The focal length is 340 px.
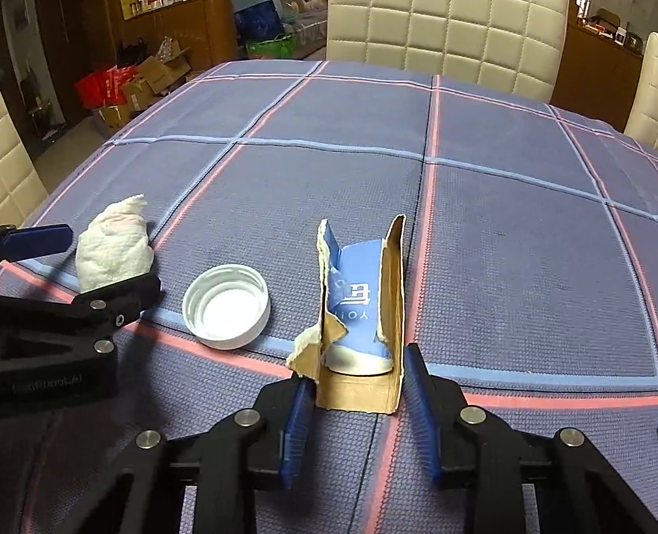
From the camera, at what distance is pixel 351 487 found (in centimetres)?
9.9

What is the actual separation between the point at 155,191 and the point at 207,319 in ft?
0.423

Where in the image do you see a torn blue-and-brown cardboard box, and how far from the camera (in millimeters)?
(359, 319), 128 millimeters

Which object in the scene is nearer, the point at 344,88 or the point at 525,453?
the point at 525,453

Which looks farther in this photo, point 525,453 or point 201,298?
point 201,298

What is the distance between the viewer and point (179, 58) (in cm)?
169.0

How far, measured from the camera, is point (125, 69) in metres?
1.636

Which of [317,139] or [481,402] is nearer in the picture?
[481,402]

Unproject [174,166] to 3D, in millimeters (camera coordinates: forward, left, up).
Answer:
(235, 123, 79)

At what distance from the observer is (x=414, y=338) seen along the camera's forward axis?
13.7 centimetres

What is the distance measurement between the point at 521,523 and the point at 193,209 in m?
0.215

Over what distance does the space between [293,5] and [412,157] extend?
175.80 inches

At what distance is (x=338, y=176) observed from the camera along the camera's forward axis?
0.213 m

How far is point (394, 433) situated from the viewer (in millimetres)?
111

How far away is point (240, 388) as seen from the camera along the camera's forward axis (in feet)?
0.411

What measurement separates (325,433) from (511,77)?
56.1 cm

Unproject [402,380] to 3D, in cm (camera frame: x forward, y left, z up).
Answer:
(11.9, -2.7, -4.3)

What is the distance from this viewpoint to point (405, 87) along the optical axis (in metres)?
0.325
